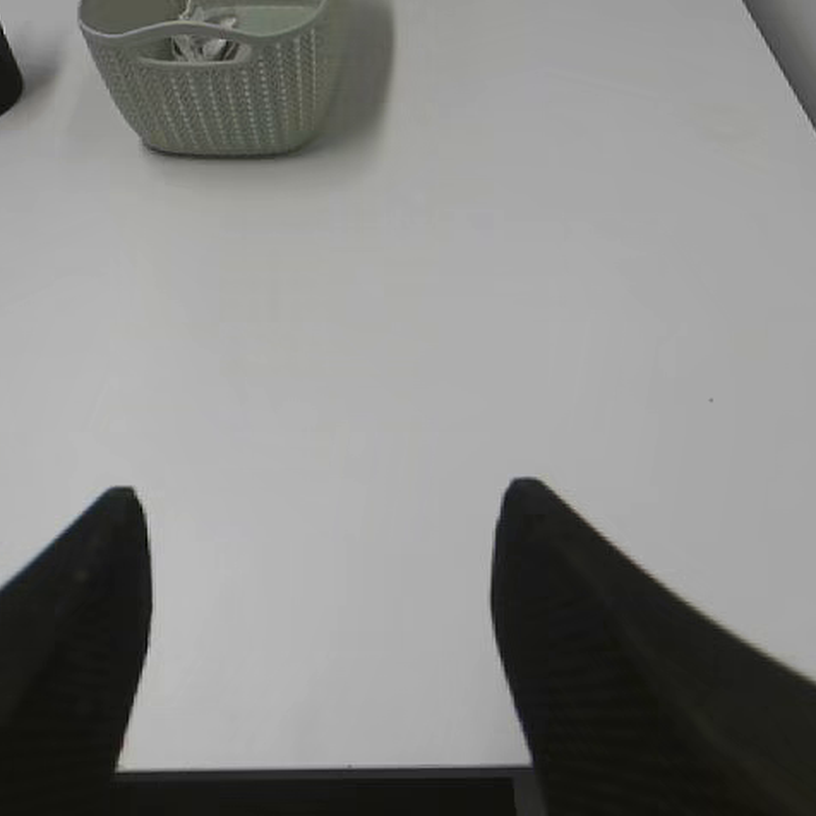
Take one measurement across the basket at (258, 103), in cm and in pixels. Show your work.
Physical span ≈ 13.8 cm
Opposite edges: (101, 74), (336, 74)
Apparent span = 336 − 101 = 235 px
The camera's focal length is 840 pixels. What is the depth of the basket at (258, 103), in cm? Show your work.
Distance from the camera = focal length × physical span / apparent span = 840 × 13.8 / 235 = 49.3 cm
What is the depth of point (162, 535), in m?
0.371
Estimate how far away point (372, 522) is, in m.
0.367
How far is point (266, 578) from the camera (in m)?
0.355
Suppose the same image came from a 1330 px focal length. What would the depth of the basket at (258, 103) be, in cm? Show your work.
Distance from the camera = focal length × physical span / apparent span = 1330 × 13.8 / 235 = 78.1 cm
